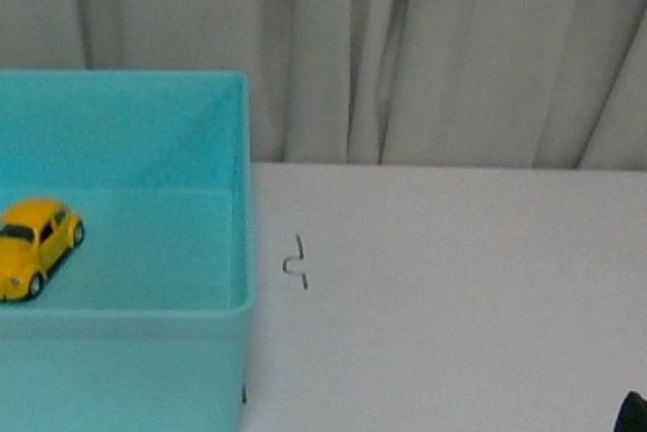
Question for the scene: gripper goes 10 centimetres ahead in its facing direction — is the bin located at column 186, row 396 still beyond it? Yep
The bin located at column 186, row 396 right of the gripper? Nope
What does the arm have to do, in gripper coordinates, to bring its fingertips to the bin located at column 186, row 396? Left 2.5 centimetres, then down 17.4 centimetres, then forward 20.2 centimetres
